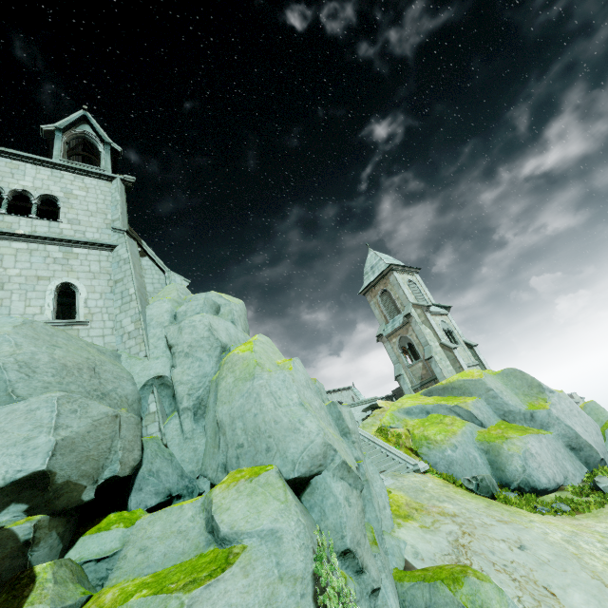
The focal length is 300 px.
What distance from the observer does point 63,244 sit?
13438 millimetres

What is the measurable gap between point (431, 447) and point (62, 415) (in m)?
17.1

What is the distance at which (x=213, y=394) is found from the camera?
30.7 ft

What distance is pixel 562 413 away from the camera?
18.4 m

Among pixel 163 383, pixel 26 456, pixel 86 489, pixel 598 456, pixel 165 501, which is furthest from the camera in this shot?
pixel 598 456

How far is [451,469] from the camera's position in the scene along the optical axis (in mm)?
16047

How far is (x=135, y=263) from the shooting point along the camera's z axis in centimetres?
1432

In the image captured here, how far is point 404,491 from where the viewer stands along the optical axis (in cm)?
1238

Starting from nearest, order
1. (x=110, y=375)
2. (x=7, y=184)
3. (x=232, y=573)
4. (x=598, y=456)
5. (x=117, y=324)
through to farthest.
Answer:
(x=232, y=573) → (x=110, y=375) → (x=117, y=324) → (x=7, y=184) → (x=598, y=456)

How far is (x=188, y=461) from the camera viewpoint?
999 cm

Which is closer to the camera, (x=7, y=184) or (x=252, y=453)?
(x=252, y=453)

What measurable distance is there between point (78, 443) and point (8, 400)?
1.93m

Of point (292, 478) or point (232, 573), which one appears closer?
point (232, 573)

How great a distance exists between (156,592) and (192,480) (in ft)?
17.3

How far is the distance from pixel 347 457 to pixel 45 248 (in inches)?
577

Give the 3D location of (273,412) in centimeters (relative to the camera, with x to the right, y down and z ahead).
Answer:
(-79, 277, 775)

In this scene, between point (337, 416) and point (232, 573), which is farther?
point (337, 416)

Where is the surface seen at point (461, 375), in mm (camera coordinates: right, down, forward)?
(11596, 5290, 22422)

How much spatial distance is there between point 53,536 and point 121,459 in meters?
1.78

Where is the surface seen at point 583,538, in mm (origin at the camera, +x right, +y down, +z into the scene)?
(9484, 7938, 10305)

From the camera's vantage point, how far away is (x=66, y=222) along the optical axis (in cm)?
1419

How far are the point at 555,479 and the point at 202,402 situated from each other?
17.9 metres

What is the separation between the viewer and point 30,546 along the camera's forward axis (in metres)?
5.78
